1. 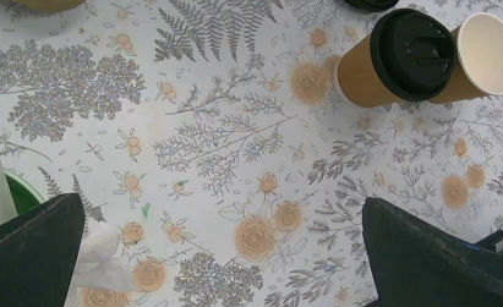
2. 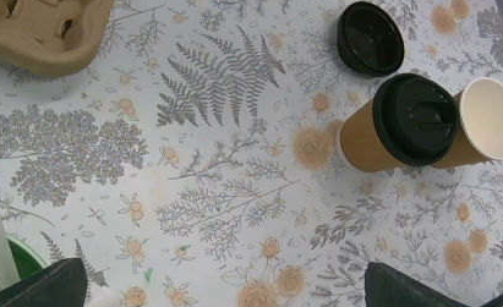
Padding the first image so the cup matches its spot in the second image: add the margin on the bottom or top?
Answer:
top
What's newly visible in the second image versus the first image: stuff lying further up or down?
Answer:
up
